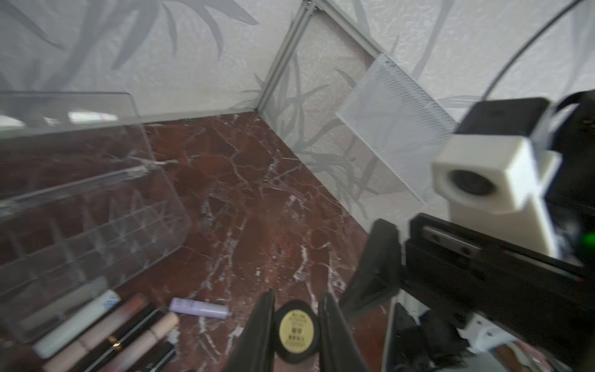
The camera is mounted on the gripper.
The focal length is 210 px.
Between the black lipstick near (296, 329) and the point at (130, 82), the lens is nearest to the black lipstick near (296, 329).
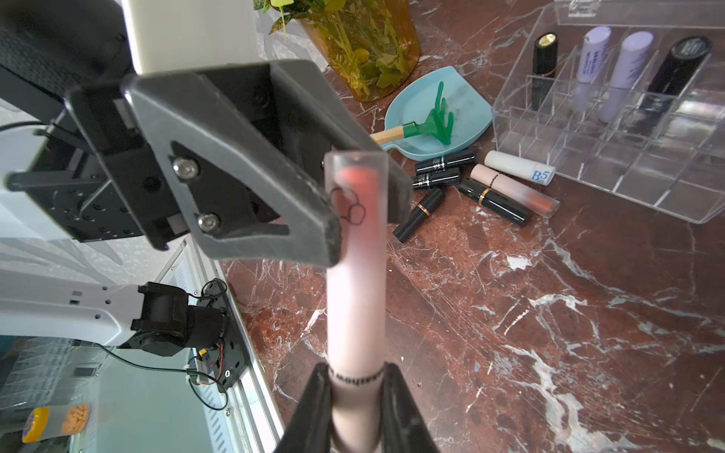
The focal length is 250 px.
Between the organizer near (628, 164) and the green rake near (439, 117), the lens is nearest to the organizer.
